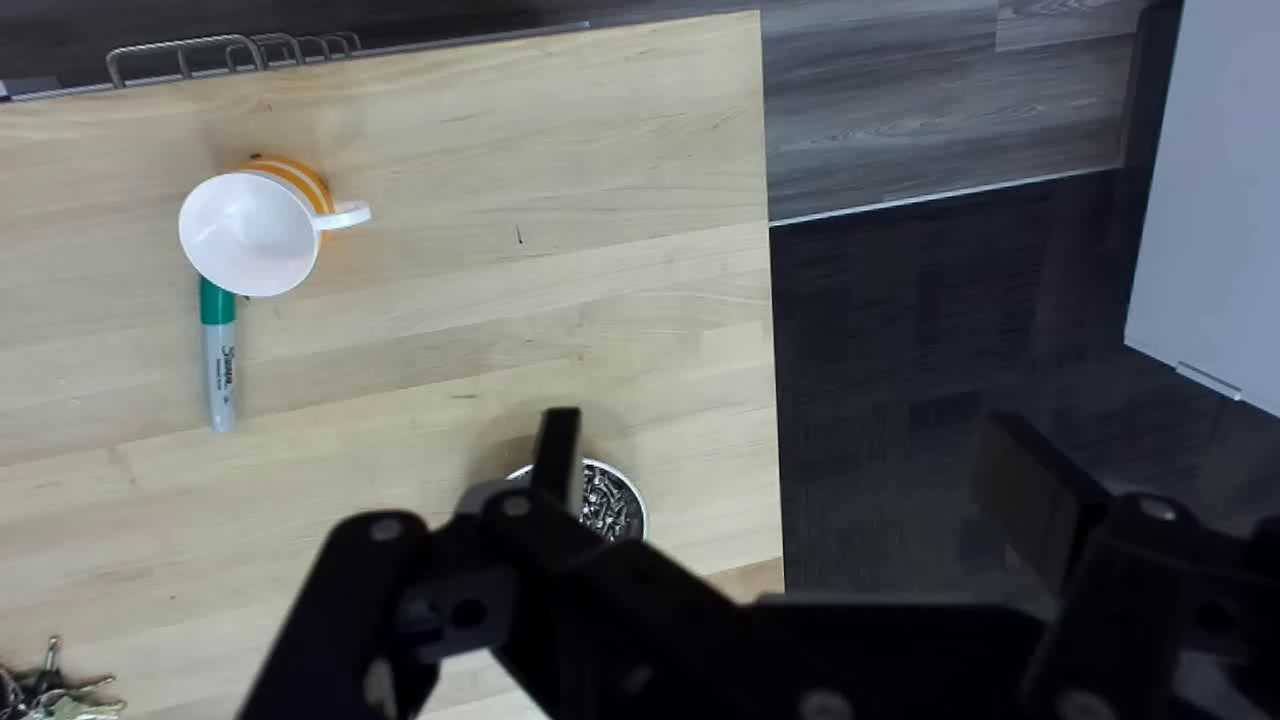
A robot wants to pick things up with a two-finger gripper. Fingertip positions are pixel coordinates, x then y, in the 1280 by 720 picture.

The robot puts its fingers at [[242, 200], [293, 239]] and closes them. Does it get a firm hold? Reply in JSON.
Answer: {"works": false, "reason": "too_narrow"}

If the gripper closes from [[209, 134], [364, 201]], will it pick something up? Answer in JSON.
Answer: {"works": false, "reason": "slips"}

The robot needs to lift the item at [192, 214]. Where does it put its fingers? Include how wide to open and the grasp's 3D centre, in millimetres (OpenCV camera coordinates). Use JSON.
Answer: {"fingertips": [[204, 166], [326, 270]], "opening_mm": 89, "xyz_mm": [-234, -88, 456]}

